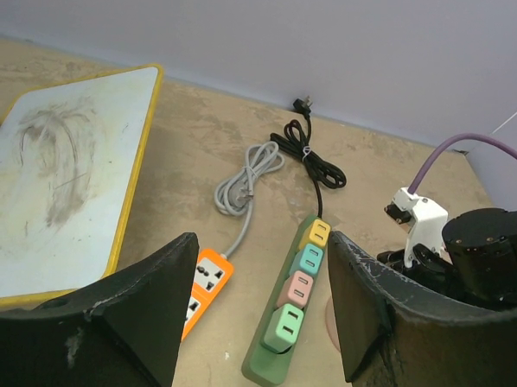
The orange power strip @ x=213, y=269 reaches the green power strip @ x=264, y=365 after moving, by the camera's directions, 2.5 in right, 3.8 in down and 1.6 in back.
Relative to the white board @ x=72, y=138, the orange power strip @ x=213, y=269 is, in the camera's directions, 6.0 in right, 6.2 in down and 1.6 in forward.
